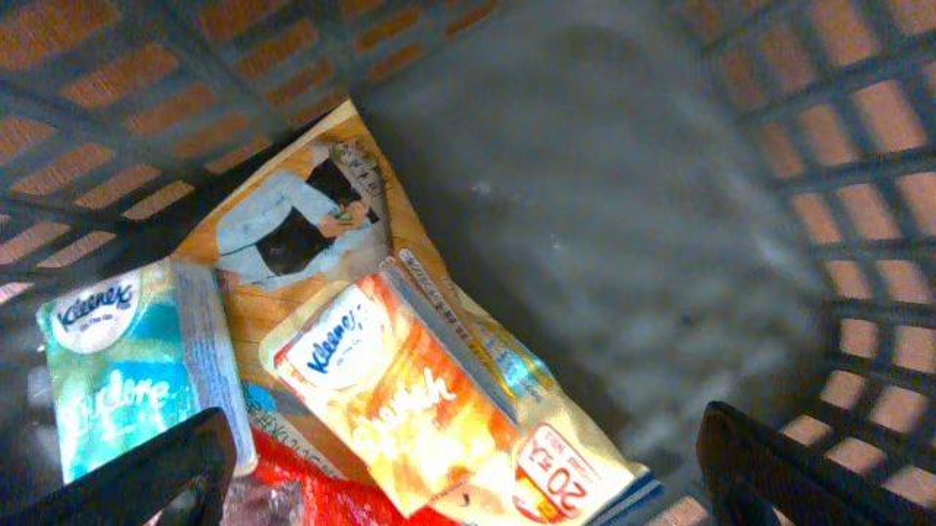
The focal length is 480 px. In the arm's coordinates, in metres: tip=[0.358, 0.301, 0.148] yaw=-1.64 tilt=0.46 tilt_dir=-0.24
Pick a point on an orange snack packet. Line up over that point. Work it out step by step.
Orange snack packet: pixel (439, 387)
Spot straight below the gripper: (450, 365)
Error right in the picture ~ -0.004 m
Error up in the picture ~ -0.007 m
Picture right, in the arm's axes = (cos(yaw), sin(yaw)) = (cos(-1.64), sin(-1.64)) = (-0.069, -0.998)
Picture up, in the arm's axes = (-sin(yaw), cos(yaw)) = (0.998, -0.069)
Move = error right * picture right + error up * picture up = -0.004 * (-0.069, -0.998) + (-0.007) * (0.998, -0.069) = (-0.007, 0.004) m
Target = tip + move = (0.358, 0.301) + (-0.007, 0.004) = (0.351, 0.305) m
Distance to move = sqrt((-0.007)**2 + 0.004**2) = 0.008 m
Lined up before the move (within 0.02 m)? 0.008 < 0.02, so yes
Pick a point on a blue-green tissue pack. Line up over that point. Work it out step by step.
Blue-green tissue pack: pixel (125, 364)
Spot straight below the gripper: (450, 365)
Error right in the picture ~ -0.100 m
Error up in the picture ~ 0.000 m
Picture right, in the arm's axes = (cos(yaw), sin(yaw)) = (cos(-1.64), sin(-1.64)) = (-0.069, -0.998)
Picture up, in the arm's axes = (-sin(yaw), cos(yaw)) = (0.998, -0.069)
Move = error right * picture right + error up * picture up = -0.100 * (-0.069, -0.998) + 0.000 * (0.998, -0.069) = (0.007, 0.100) m
Target = tip + move = (0.358, 0.301) + (0.007, 0.100) = (0.365, 0.401) m
Distance to move = sqrt(0.007**2 + 0.100**2) = 0.100 m
Lined up before the move (within 0.02 m)? 0.100 >= 0.02, so no
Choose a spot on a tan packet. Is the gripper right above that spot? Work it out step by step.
Tan packet: pixel (302, 205)
Spot straight below the gripper: (450, 365)
Error right in the picture ~ -0.056 m
Error up in the picture ~ 0.054 m
Picture right, in the arm's axes = (cos(yaw), sin(yaw)) = (cos(-1.64), sin(-1.64)) = (-0.069, -0.998)
Picture up, in the arm's axes = (-sin(yaw), cos(yaw)) = (0.998, -0.069)
Move = error right * picture right + error up * picture up = -0.056 * (-0.069, -0.998) + 0.054 * (0.998, -0.069) = (0.058, 0.052) m
Target = tip + move = (0.358, 0.301) + (0.058, 0.052) = (0.416, 0.353) m
Distance to move = sqrt(0.058**2 + 0.052**2) = 0.078 m
Lined up (within 0.02 m)? 0.078 >= 0.02, so no
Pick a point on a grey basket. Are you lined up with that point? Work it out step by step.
Grey basket: pixel (854, 174)
Spot straight below the gripper: (450, 365)
Error right in the picture ~ 0.161 m
Error up in the picture ~ 0.070 m
Picture right, in the arm's axes = (cos(yaw), sin(yaw)) = (cos(-1.64), sin(-1.64)) = (-0.069, -0.998)
Picture up, in the arm's axes = (-sin(yaw), cos(yaw)) = (0.998, -0.069)
Move = error right * picture right + error up * picture up = 0.161 * (-0.069, -0.998) + 0.070 * (0.998, -0.069) = (0.059, -0.166) m
Target = tip + move = (0.358, 0.301) + (0.059, -0.166) = (0.417, 0.135) m
Distance to move = sqrt(0.059**2 + (-0.166)**2) = 0.176 m
Lined up (within 0.02 m)? 0.176 >= 0.02, so no
